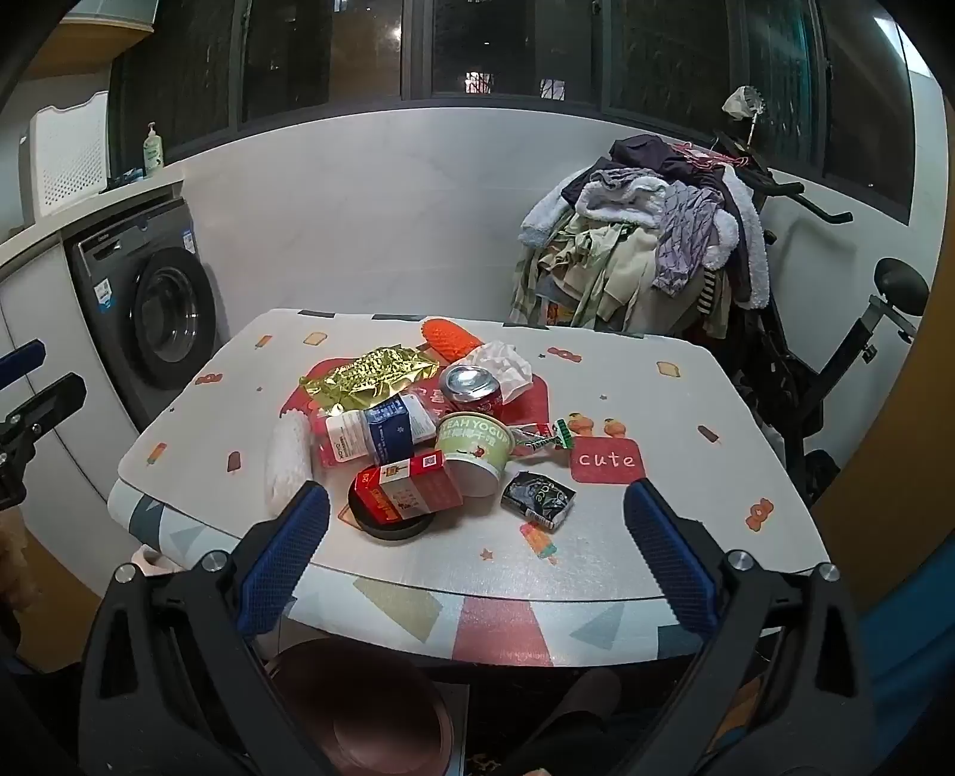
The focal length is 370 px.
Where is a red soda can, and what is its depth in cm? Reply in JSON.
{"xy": [471, 391], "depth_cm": 36.6}
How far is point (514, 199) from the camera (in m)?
1.17
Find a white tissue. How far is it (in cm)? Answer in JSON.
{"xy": [502, 365], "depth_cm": 49.6}
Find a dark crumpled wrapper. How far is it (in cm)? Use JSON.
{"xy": [538, 498], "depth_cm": 35.5}
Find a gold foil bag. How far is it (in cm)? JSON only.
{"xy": [370, 375], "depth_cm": 35.6}
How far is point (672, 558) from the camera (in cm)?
7.5
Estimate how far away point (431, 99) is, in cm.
101.8
